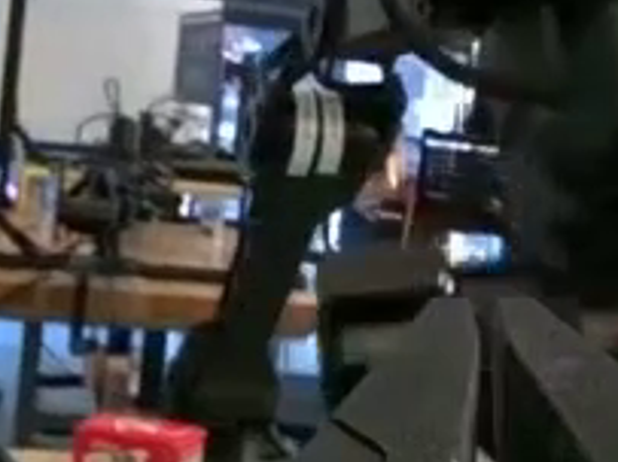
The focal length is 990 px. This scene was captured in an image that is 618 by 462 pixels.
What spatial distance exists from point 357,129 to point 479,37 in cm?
24.6

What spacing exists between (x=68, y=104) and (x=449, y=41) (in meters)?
3.146

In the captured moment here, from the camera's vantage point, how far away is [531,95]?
0.298 metres

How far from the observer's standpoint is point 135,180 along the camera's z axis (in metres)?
2.232

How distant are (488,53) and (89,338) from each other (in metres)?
1.788

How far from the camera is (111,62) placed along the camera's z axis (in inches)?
133.45

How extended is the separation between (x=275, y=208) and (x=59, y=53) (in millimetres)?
2910

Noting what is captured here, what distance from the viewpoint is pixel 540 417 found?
81mm

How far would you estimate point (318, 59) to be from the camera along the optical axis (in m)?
0.548

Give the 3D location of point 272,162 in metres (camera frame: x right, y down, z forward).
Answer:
(-0.020, -0.042, 0.608)

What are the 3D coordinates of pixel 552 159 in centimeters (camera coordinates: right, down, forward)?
(7.1, -2.1, 28.3)

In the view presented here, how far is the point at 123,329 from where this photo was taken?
1943 mm

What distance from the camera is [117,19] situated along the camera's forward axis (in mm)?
3396

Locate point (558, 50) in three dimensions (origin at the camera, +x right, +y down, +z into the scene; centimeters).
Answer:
(7.7, -5.5, 29.8)

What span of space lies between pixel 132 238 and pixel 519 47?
1878 millimetres

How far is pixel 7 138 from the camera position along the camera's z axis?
2.756 m

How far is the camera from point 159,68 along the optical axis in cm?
340.3
